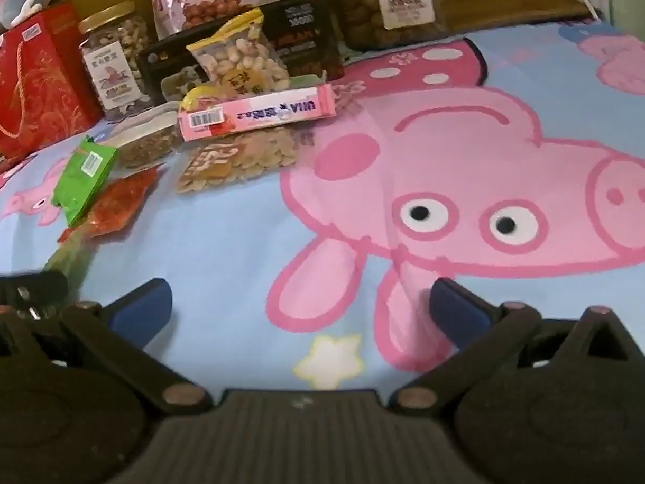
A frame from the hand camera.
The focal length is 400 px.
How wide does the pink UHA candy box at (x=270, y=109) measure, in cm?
Approx. 2.3 centimetres.
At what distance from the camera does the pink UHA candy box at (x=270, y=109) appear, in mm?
Approx. 272 millimetres.
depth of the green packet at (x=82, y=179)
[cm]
Approx. 27.1 centimetres.
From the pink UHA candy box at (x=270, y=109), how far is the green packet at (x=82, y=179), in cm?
Approx. 15.5 centimetres.
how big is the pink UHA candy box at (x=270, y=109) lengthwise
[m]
Approx. 0.114 metres.
